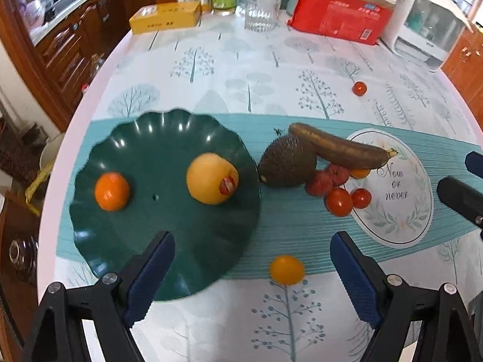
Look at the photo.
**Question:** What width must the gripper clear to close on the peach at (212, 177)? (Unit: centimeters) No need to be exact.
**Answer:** 5cm

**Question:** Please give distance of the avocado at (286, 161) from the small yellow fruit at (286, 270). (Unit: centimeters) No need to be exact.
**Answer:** 11cm

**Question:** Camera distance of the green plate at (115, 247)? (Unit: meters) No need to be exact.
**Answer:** 0.21m

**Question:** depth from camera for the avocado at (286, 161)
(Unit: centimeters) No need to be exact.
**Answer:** 23cm

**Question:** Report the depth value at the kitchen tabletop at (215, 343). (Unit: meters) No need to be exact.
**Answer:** 0.18m

